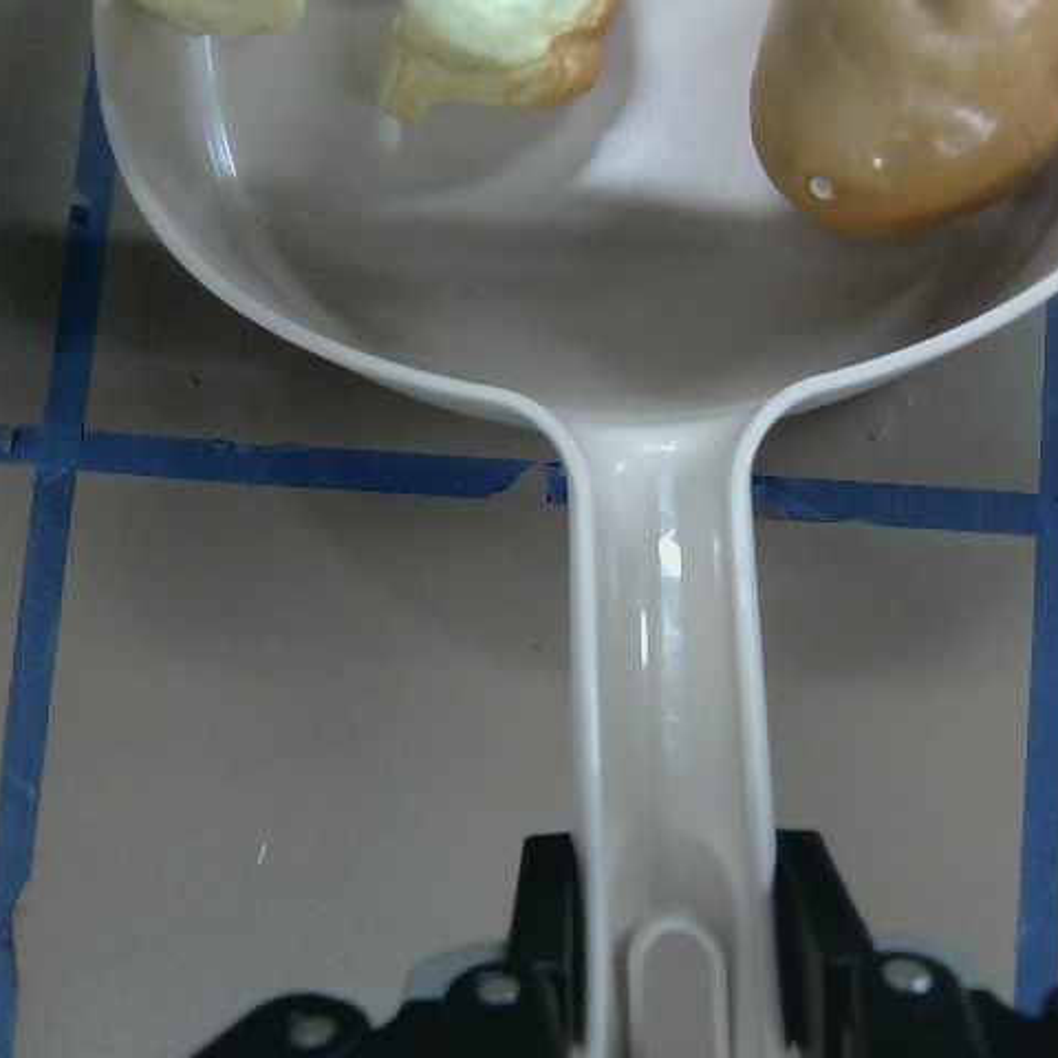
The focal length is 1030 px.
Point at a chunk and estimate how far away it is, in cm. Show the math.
Pixel: (494, 42)
Opposite edges: (386, 60), (602, 60)
Span in pixels = 602 - 386 = 216 px
Physical span: about 4.8 cm
Depth = focal length * physical span / span in pixels = 1030 * 4.8 / 216 = 22.9 cm
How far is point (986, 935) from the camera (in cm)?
23.1
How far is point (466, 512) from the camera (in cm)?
24.4
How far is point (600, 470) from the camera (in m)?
0.166
